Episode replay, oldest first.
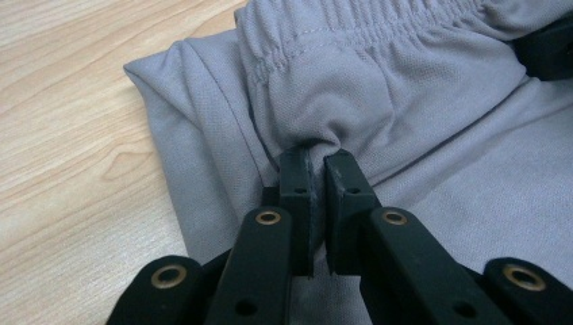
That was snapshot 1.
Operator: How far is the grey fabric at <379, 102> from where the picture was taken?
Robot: ~103 mm
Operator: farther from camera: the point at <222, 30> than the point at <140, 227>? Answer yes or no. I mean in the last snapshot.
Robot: yes
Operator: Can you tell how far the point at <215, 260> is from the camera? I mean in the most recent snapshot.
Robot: ~68 mm
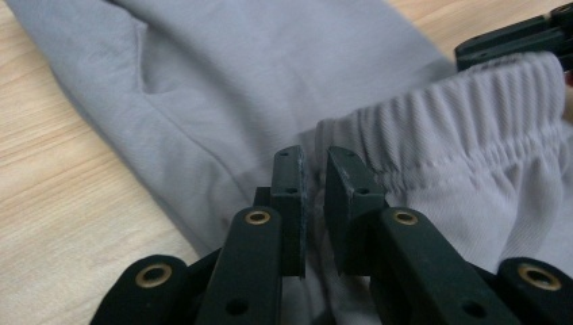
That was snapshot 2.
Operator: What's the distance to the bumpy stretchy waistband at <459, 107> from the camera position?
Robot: ~113 mm
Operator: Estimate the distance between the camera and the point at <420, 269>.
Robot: ~53 mm
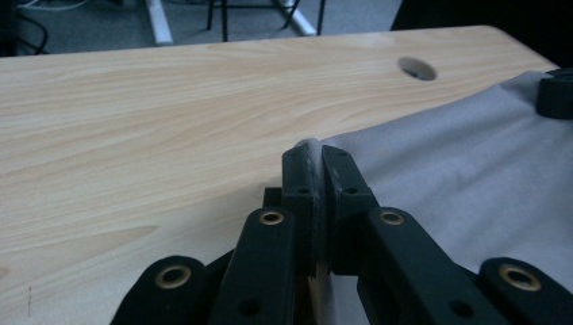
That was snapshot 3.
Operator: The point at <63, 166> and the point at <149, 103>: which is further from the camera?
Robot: the point at <149, 103>
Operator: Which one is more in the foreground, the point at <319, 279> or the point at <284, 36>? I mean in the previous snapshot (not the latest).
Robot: the point at <319, 279>
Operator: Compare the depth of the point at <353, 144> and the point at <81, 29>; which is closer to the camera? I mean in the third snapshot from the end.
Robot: the point at <353, 144>
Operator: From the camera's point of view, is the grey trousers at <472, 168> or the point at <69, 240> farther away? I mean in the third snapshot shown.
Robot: the grey trousers at <472, 168>
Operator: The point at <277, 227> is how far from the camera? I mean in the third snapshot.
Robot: ~68 mm
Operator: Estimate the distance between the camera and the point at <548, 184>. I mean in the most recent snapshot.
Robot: ~218 mm
